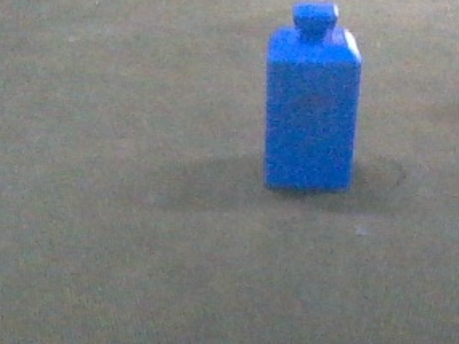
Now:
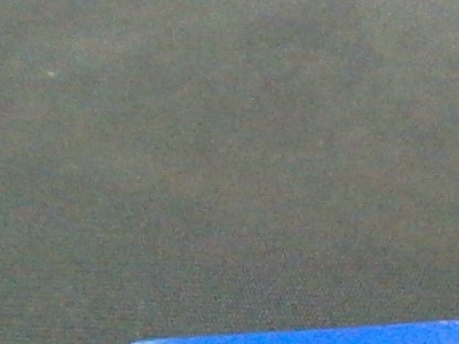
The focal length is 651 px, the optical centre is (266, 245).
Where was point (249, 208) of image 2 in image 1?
[210, 86]
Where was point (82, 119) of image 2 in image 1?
[96, 56]
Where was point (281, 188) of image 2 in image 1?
[230, 81]
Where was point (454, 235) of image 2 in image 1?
hidden
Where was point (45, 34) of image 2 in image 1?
[62, 25]
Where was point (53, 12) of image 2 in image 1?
[65, 17]
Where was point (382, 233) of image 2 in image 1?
hidden
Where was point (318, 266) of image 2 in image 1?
[253, 104]
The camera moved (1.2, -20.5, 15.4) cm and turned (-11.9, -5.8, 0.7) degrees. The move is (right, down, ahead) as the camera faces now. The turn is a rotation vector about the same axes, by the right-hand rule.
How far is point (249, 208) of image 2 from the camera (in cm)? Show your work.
Match in image 1: (210, 86)
Lens distortion: small
With the camera's turn undone = (210, 86) rotated by (11.9, 5.8, -0.7) degrees = (272, -66)
Parallax in y = -66 − 208 = -274 px
Pixels from centre = -66 − 245 = -311 px
Depth = (focal length × move down − pixels from centre × move ahead) / parallax = (651 × (-20.5) − (-311) × 15.4) / (-274) = (-13345.5 − (-4789.4)) / (-274) = -8556.1 / (-274) = 31.2 cm
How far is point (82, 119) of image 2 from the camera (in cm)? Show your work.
Match in image 1: (96, 56)
Lens distortion: small
With the camera's turn undone = (96, 56) rotated by (11.9, 5.8, -0.7) degrees = (150, -94)
Parallax in y = -94 − 119 = -213 px
Pixels from centre = -94 − 245 = -339 px
Depth = (focal length × move down − pixels from centre × move ahead) / parallax = (651 × (-20.5) − (-339) × 15.4) / (-213) = (-13345.5 − (-5220.6)) / (-213) = -8124.9 / (-213) = 38.1 cm
